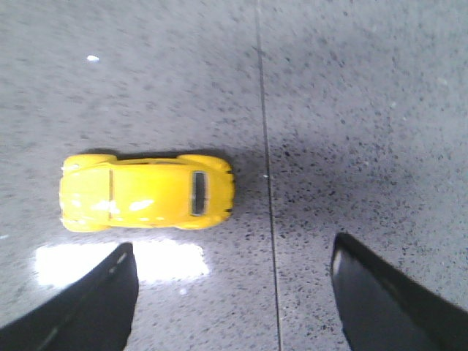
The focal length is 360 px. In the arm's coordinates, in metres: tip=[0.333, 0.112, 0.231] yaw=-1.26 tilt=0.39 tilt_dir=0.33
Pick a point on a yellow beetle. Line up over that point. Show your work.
Yellow beetle: pixel (184, 191)
Spot straight below the gripper: (241, 220)
Error right in the picture ~ -0.032 m
Error up in the picture ~ 0.021 m
Picture right, in the arm's axes = (cos(yaw), sin(yaw)) = (cos(-1.26), sin(-1.26)) = (0.306, -0.952)
Picture up, in the arm's axes = (-sin(yaw), cos(yaw)) = (0.952, 0.306)
Move = error right * picture right + error up * picture up = -0.032 * (0.306, -0.952) + 0.021 * (0.952, 0.306) = (0.010, 0.037) m
Goal = tip + move = (0.333, 0.112) + (0.010, 0.037) = (0.343, 0.149) m
Distance to move = sqrt(0.010**2 + 0.037**2) = 0.038 m
Lined up already (within 0.02 m)? 0.038 >= 0.02, so no
